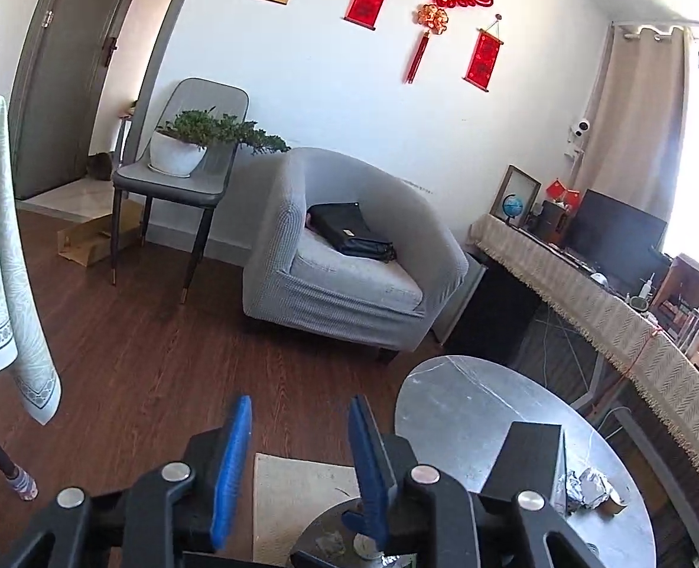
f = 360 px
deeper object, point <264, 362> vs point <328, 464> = point <264, 362>
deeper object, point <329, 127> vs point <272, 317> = point <329, 127>
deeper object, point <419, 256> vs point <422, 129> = point <422, 129>
